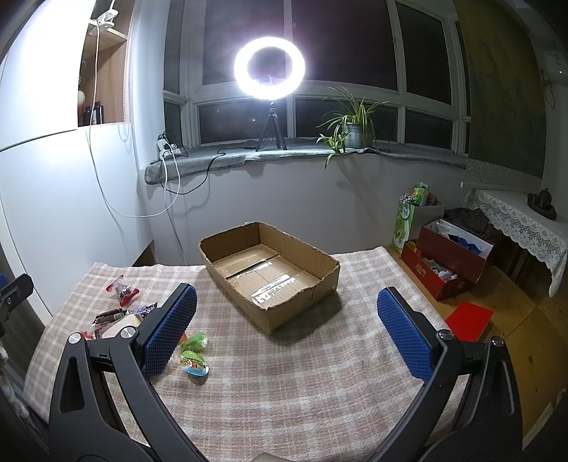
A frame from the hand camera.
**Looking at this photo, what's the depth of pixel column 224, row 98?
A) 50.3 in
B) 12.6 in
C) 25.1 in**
A) 50.3 in

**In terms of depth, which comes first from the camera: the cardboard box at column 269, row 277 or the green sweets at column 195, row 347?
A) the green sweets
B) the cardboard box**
A) the green sweets

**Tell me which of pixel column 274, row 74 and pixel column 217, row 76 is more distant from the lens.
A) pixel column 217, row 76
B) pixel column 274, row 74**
A) pixel column 217, row 76

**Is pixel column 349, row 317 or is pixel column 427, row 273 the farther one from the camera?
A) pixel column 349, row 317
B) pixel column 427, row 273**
B) pixel column 427, row 273

